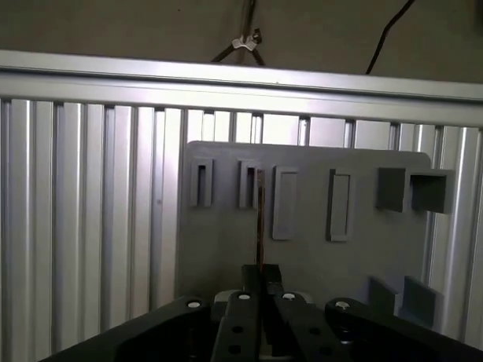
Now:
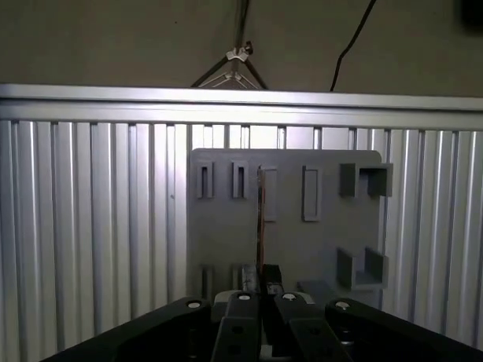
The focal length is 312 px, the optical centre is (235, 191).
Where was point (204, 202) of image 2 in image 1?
[199, 212]
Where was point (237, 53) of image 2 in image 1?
[244, 42]
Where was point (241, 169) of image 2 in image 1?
[250, 170]
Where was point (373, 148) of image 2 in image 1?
[419, 150]
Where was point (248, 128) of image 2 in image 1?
[261, 117]
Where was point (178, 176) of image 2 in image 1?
[167, 176]
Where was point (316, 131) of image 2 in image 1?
[348, 125]
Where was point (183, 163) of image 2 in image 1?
[175, 159]
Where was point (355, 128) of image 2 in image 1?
[398, 123]
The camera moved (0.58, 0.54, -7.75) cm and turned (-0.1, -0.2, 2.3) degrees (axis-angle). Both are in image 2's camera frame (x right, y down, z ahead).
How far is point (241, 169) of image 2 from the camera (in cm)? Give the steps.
Same point in image 1: (250, 170)
Lens distortion: small
Corrected for the turn = (250, 170) rotated by (0.1, 0.2, -2.3) degrees = (250, 169)
Parallax in x = 250 - 241 = 9 px, too small to triangulate
Depth by eye ~ 31.4 cm
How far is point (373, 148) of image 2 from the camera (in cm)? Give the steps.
Same point in image 1: (419, 150)
Lens distortion: small
Corrected for the turn = (419, 150) rotated by (0.1, 0.2, -2.3) degrees = (419, 142)
Parallax in x = 419 - 373 = 46 px
Pixels from centre = 419 - 235 = 184 px
Depth = (focal length * move right - pixels from centre * move ahead) / parallax = (312 * 0.58 - 184 * (-7.75)) / 46 = (180.96 - (-1426)) / 46 = 1606.96 / 46 = 34.9 cm
